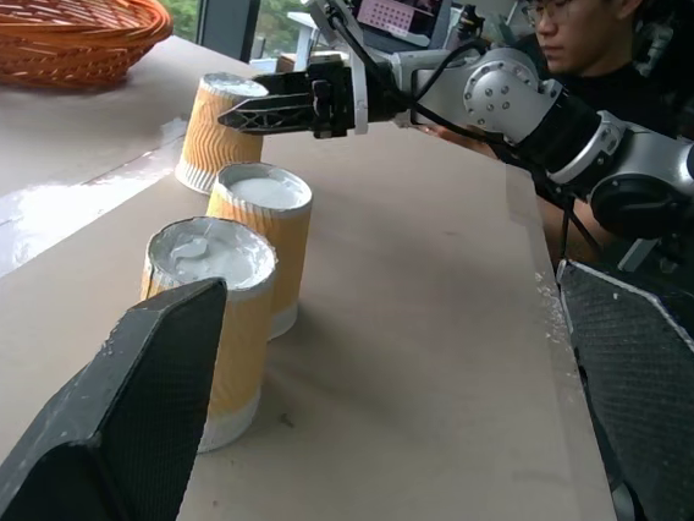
i need the depth for pixel <397, 346>
Report lengths in inches. A rough figure will do. Format: JSON
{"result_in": 12}
Identify whichever of the person near <582, 31> and pixel <387, 217> lies farther from the camera. Format: JSON
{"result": "person near <582, 31>"}
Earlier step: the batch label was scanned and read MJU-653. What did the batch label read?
MJU-653
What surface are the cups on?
A plain, light brownish-grey tabletop
Compute the depth of pixel <414, 208> in camera coordinates. Report lengths in inches. A rough figure will do. Format: JSON
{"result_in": 19}
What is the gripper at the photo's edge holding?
Nothing, its jaws are open
So how far away from us is pixel <480, 447> in this picture? Report lengths in inches. A rough figure will do. Format: JSON
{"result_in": 10}
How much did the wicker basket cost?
The photo can't show what the basket cost.
